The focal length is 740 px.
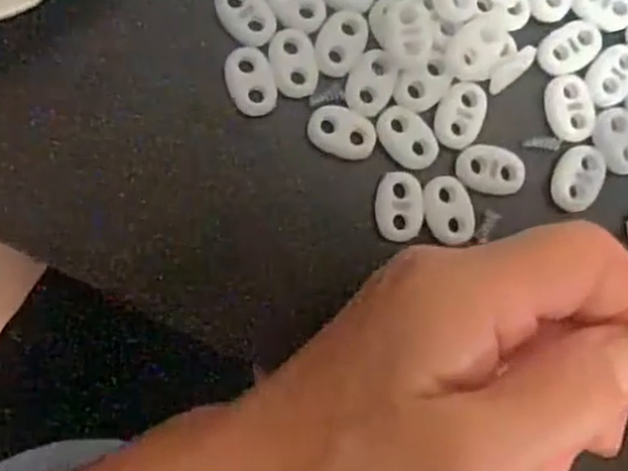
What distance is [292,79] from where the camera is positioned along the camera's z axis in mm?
240

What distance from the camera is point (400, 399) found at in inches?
6.87

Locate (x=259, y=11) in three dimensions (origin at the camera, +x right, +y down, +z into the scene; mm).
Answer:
(-18, -73, 239)

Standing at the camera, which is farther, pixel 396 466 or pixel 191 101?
pixel 191 101

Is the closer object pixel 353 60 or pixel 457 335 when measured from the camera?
pixel 457 335

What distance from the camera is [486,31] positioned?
24.5 centimetres

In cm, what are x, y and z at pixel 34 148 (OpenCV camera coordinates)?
(-8.7, -2.7, 22.4)

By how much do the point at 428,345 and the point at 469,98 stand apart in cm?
10.5

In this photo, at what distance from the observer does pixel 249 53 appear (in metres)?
0.24

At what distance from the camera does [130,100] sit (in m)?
0.24

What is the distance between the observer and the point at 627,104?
0.26 meters

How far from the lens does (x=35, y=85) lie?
222mm

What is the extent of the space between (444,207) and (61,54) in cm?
13.2

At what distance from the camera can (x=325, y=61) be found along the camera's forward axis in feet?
0.80

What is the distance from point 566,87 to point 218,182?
0.12 m

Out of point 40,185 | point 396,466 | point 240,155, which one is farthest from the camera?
point 240,155

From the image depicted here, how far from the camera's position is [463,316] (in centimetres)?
17.8

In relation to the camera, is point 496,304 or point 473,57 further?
point 473,57

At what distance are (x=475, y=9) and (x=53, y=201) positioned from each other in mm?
151

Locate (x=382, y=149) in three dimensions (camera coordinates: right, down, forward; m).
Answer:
(0.022, -0.028, 0.247)

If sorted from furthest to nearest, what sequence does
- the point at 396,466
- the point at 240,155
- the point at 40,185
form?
the point at 240,155 > the point at 40,185 > the point at 396,466

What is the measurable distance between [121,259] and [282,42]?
0.09m
